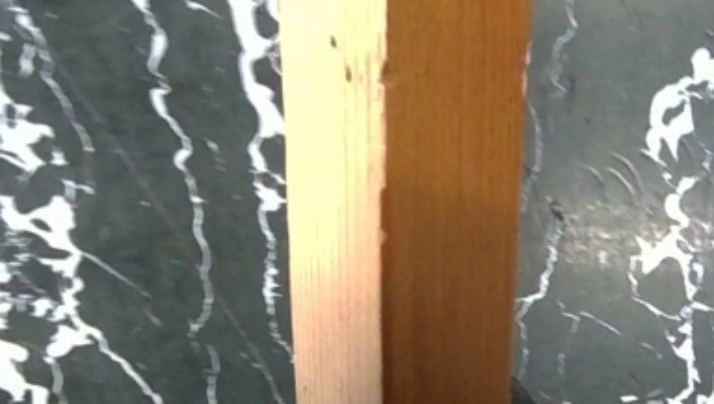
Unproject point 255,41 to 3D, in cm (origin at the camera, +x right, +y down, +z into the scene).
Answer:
(-3.5, -5.7, 31.0)

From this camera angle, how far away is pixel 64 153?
331 mm

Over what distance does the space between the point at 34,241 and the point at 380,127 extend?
293 mm

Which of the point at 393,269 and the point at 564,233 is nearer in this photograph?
the point at 393,269

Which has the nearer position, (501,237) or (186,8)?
(501,237)

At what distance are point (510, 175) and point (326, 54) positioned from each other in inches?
0.96

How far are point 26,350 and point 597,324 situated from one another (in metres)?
0.240

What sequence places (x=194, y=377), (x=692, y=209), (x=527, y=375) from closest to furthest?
(x=692, y=209)
(x=527, y=375)
(x=194, y=377)

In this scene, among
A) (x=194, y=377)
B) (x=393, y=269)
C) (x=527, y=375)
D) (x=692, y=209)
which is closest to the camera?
(x=393, y=269)

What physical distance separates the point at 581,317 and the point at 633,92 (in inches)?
3.56

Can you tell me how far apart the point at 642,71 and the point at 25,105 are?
0.761ft

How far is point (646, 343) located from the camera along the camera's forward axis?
31.4 centimetres

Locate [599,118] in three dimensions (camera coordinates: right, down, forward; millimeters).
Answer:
(91, -31, 297)

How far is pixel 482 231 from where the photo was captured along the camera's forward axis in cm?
9.0

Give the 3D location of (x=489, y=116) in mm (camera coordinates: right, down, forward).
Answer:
(15, -9, 88)

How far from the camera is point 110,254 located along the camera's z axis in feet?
1.112

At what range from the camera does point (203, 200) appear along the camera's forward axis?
32.8 centimetres

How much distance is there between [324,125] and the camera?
0.086 meters

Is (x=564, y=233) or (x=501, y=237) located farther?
(x=564, y=233)

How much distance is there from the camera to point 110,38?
318 mm

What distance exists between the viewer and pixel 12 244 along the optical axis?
0.344m

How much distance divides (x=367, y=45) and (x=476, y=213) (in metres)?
0.022

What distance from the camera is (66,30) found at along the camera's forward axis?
12.59 inches
